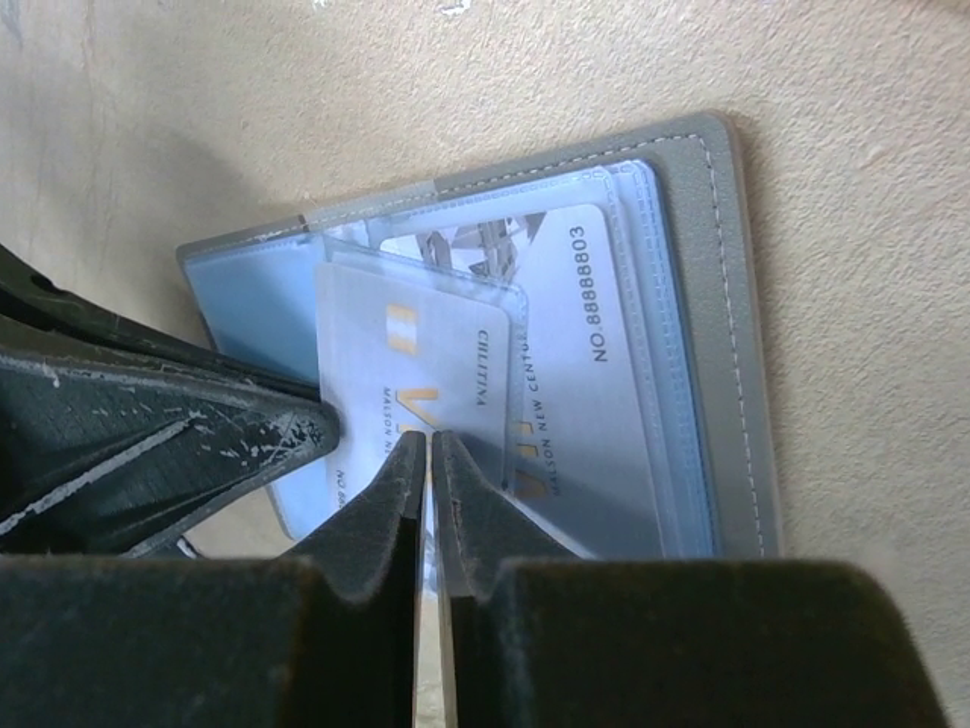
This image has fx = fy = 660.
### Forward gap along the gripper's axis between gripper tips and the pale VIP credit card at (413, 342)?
1.7 centimeters

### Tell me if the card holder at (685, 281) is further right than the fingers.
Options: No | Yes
Yes

